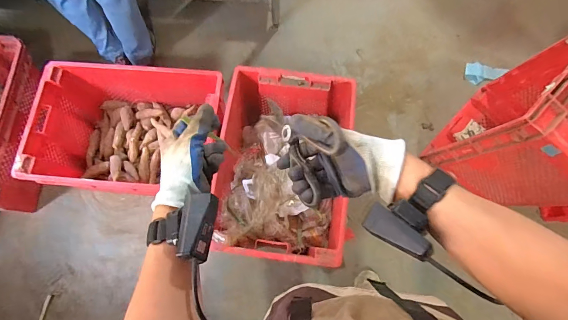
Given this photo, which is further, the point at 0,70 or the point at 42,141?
the point at 0,70

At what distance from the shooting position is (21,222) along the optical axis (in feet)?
4.387

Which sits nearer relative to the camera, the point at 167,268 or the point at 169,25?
the point at 167,268

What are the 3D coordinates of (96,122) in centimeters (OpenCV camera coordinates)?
(-81.7, -16.4, 148.0)

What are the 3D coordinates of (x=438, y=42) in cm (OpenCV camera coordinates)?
(72.5, -55.2, 158.7)

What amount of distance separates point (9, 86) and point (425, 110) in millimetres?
1670

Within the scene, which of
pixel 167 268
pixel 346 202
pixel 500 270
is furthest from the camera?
pixel 346 202

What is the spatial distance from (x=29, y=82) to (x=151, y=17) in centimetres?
56.4

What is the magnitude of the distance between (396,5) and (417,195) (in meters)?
1.580

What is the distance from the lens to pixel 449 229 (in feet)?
1.095

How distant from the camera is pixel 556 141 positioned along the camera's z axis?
812mm

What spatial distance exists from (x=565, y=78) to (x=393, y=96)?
0.750 m

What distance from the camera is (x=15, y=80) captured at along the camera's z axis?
1.255 meters

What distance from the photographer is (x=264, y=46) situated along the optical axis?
1.607 meters

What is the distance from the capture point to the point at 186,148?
408 millimetres

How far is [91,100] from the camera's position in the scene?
146.5 cm

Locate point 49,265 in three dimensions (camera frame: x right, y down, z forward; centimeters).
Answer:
(-94.9, 42.7, 136.9)

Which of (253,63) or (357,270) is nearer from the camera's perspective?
(357,270)

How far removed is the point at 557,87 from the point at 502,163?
0.278 m

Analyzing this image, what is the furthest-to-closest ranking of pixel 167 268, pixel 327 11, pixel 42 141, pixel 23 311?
pixel 327 11 > pixel 23 311 > pixel 42 141 > pixel 167 268

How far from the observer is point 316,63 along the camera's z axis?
1590 mm

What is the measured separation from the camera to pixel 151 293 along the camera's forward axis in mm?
338

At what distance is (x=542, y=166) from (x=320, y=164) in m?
0.797
